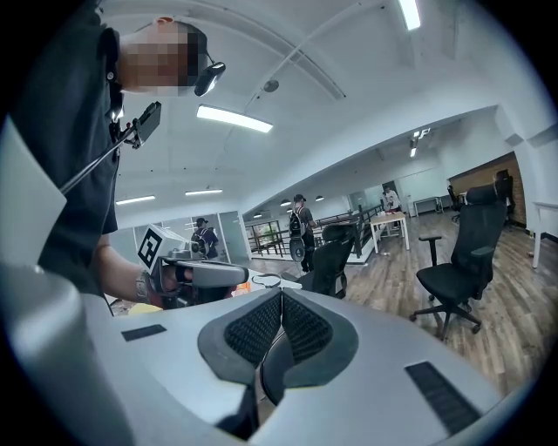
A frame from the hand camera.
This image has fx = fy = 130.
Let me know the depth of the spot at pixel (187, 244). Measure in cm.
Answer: 22.2 cm, roughly.
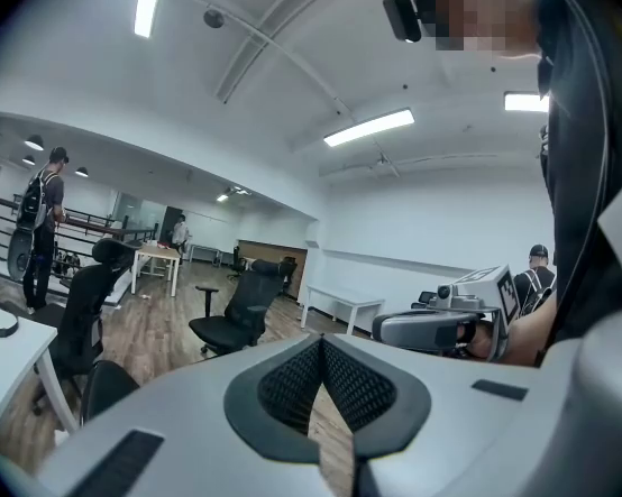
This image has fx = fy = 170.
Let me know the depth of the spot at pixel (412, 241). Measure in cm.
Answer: 253.1 cm, roughly.
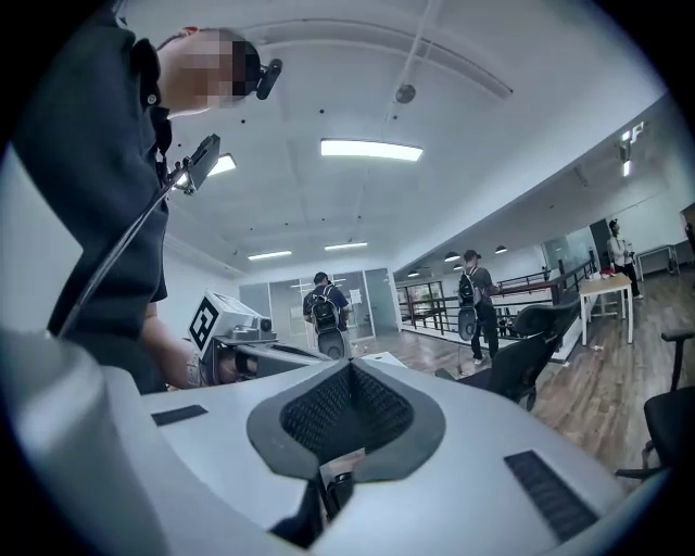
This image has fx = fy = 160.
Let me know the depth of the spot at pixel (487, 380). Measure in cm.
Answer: 87.0 cm, roughly.
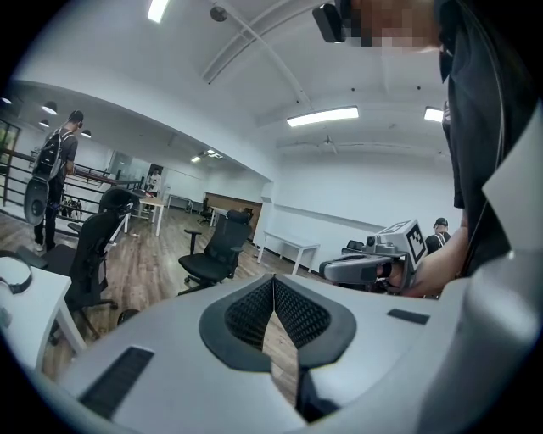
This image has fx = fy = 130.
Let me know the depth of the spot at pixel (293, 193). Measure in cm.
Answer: 355.0 cm, roughly.
